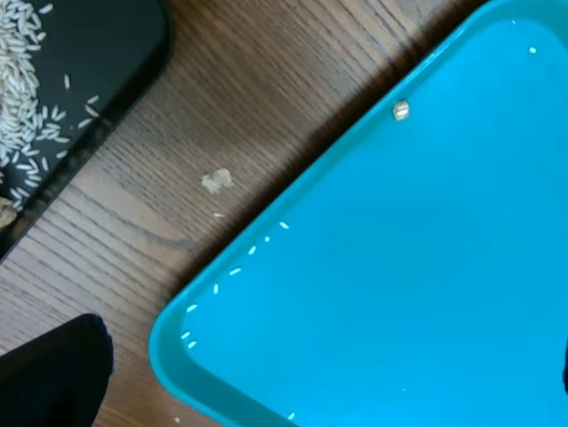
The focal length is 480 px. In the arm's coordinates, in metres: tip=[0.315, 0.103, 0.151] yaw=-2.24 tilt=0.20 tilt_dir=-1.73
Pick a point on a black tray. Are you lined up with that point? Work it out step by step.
Black tray: pixel (108, 22)
Going straight down, the gripper lands at: (284, 129)
Offset right in the picture ≈ -0.076 m
Offset up in the picture ≈ 0.052 m
Picture right, in the arm's axes = (cos(yaw), sin(yaw)) = (cos(-2.24), sin(-2.24)) = (-0.620, -0.784)
Picture up, in the arm's axes = (-sin(yaw), cos(yaw)) = (0.784, -0.620)
Move = offset right × picture right + offset up × picture up = -0.076 × (-0.620, -0.784) + 0.052 × (0.784, -0.620) = (0.088, 0.027) m
Target = tip + move = (0.315, 0.103) + (0.088, 0.027) = (0.403, 0.130) m
Distance to move = √(0.088² + 0.027²) = 0.092 m
Lined up (within 0.02 m)? 0.092 ≥ 0.02, so no
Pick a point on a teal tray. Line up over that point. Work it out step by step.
Teal tray: pixel (506, 217)
Going straight down, the gripper lands at: (284, 129)
Offset right in the picture ≈ 0.129 m
Offset up in the picture ≈ -0.058 m
Picture right, in the arm's axes = (cos(yaw), sin(yaw)) = (cos(-2.24), sin(-2.24)) = (-0.620, -0.784)
Picture up, in the arm's axes = (-sin(yaw), cos(yaw)) = (0.784, -0.620)
Move = offset right × picture right + offset up × picture up = 0.129 × (-0.620, -0.784) + (-0.058) × (0.784, -0.620) = (-0.125, -0.065) m
Target = tip + move = (0.315, 0.103) + (-0.125, -0.065) = (0.190, 0.038) m
Distance to move = √((-0.125)² + (-0.065)²) = 0.141 m
Lined up before moving (within 0.02 m)? 0.141 ≥ 0.02, so no
